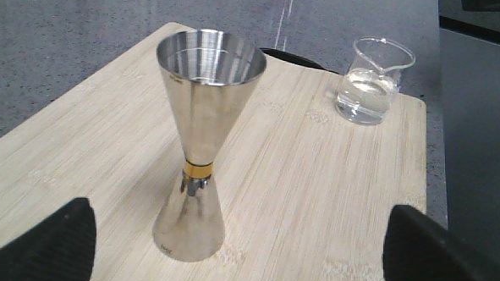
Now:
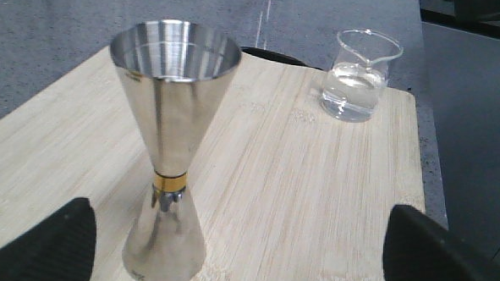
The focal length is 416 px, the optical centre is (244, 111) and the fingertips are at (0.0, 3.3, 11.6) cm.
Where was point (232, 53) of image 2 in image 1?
[258, 62]
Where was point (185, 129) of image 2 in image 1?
[215, 126]
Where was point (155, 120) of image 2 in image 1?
[189, 116]
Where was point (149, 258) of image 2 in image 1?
[176, 235]
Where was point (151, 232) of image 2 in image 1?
[179, 212]
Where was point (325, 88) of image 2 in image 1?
[340, 91]
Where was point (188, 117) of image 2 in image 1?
[218, 115]
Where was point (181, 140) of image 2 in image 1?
[211, 134]
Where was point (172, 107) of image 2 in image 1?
[205, 106]
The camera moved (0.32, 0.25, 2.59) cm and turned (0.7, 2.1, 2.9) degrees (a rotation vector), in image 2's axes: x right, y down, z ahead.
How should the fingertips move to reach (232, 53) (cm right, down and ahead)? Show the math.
In image 1: (258, 62)
Lens distortion: small
Without the rotation = (258, 62) rotated by (-0.7, -2.1, -2.9) degrees = (240, 67)
Disparity in y = 67 - 53 = 14 px
Pixels from centre = 67 - 111 = -44 px
Depth = (focal length * move down - pixels from centre * move ahead) / disparity = (416 * 0.25 - (-44) * 2.59) / 14 = (104 - (-113.96)) / 14 = 217.96 / 14 = 15.6 cm
Right of the camera = (x - centre x) * depth / focal length = (232 - 244) * 15.6 / 416 = -0.4 cm
Down from the camera = (y - centre y) * depth / focal length = (53 - 111) * 15.6 / 416 = -2.2 cm
From the fingertips = (right, down, depth) - fingertips = (-0.4, -2.2, 15.6) - (0.0, 3.3, 11.6) = (-0.4, -5.5, 4.0) cm
Between the fingers? no
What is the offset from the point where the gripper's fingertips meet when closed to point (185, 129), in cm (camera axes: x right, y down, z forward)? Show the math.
In image 1: (215, 126)
Lens distortion: small
Without the rotation = (215, 126) rotated by (-0.7, -2.1, -2.9) degrees = (201, 133)
Disparity in x = 201 - 185 = 16 px
Pixels from centre = 201 - 244 = -43 px
Depth = (focal length * move right - pixels from centre * move ahead) / disparity = (416 * 0.32 - (-43) * 2.59) / 16 = (133.12 - (-111.37)) / 16 = 244.49 / 16 = 15.3 cm
Right of the camera = (x - centre x) * depth / focal length = (185 - 244) * 15.3 / 416 = -2.2 cm
Down from the camera = (y - centre y) * depth / focal length = (129 - 111) * 15.3 / 416 = 0.7 cm
From the fingertips = (right, down, depth) - fingertips = (-2.2, 0.7, 15.3) - (0.0, 3.3, 11.6) = (-2.2, -2.6, 3.7) cm
Between the fingers? no
